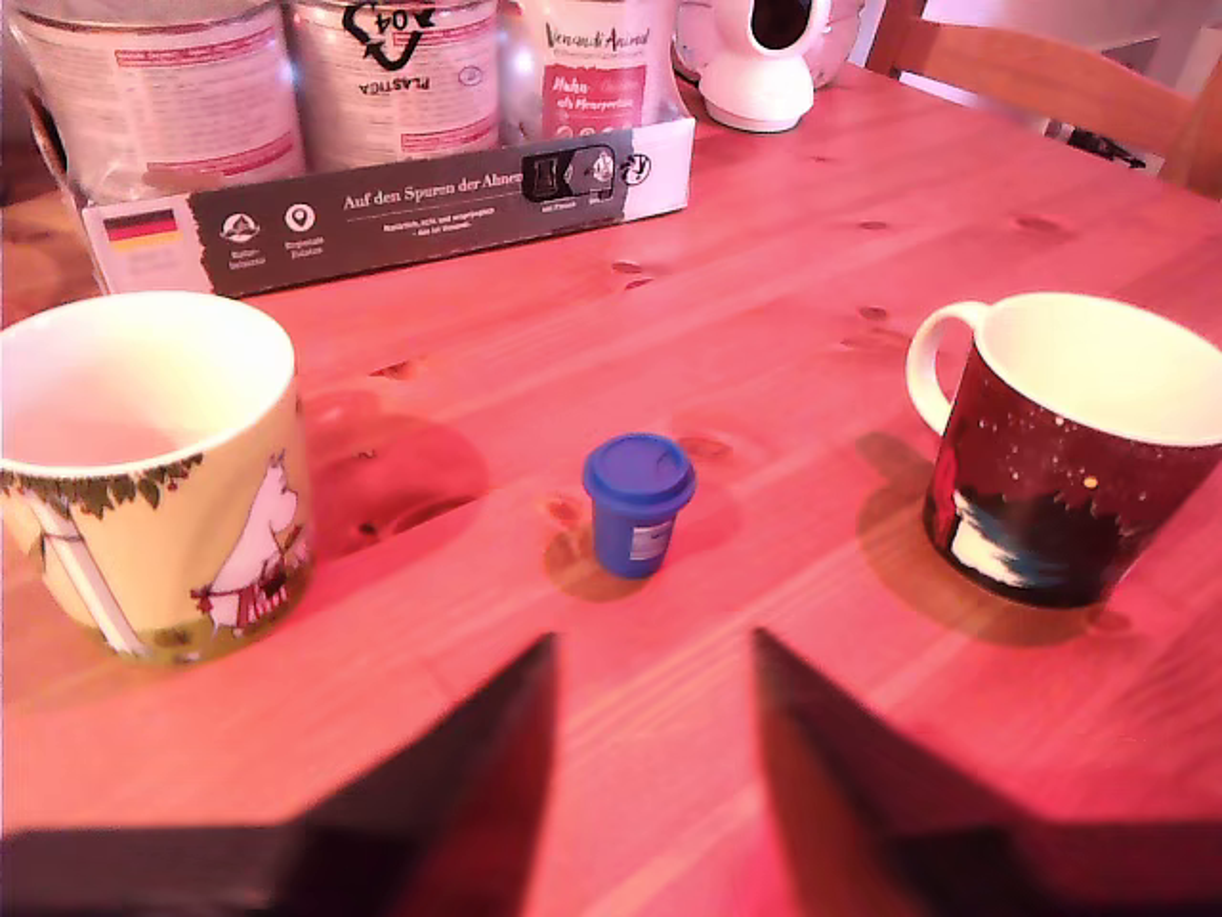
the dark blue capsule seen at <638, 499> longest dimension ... 0.047 m
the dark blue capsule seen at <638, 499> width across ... 0.031 m
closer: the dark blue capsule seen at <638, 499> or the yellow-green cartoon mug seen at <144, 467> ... the yellow-green cartoon mug
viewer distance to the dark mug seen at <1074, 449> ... 0.248 m
